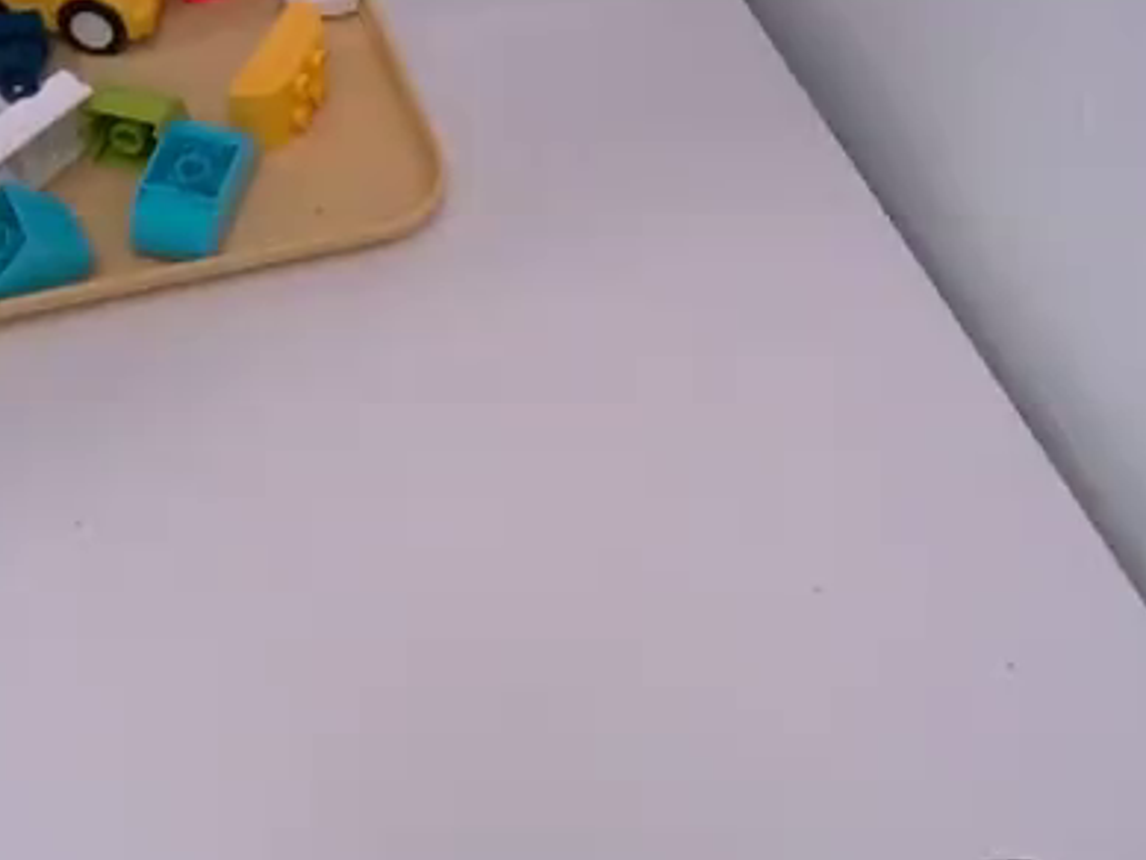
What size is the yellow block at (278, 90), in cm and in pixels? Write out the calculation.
Real size ~ 5.2 cm
Endpoints: (251, 131), (322, 29)
Apparent size = sqrt((322 - 251)**2 + (131 - 29)**2) = 124 px
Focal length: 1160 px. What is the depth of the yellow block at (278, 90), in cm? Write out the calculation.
Depth = focal length * real size / apparent size = 1160 * 5.2 / 124 = 48.6 cm
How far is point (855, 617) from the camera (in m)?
0.396
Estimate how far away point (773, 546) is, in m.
0.407
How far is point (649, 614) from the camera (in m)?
0.392
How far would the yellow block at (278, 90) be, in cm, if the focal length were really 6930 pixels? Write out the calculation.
Depth = focal length * real size / apparent size = 6930 * 5.2 / 124 = 290.6 cm
